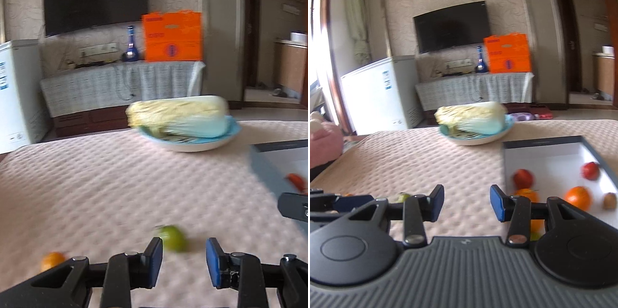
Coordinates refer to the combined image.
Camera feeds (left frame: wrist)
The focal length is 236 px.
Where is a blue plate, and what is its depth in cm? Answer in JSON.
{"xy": [201, 145], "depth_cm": 39.4}
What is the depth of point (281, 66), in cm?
289.3
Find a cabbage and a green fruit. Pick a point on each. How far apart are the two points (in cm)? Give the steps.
Cabbage: pixel (179, 121), depth ≈ 42.8 cm
Green fruit: pixel (173, 242), depth ≈ 23.0 cm
Offset in the image plane ≈ 17.8 cm
Depth offset = 42.8 - 23.0 = 19.8 cm
Distance = sqrt(offset in the image plane^2 + depth offset^2) = sqrt(17.8^2 + 19.8^2) = 26.6 cm
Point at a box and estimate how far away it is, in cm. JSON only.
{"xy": [286, 147], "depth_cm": 37.5}
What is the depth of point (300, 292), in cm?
6.4
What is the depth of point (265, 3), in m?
2.468
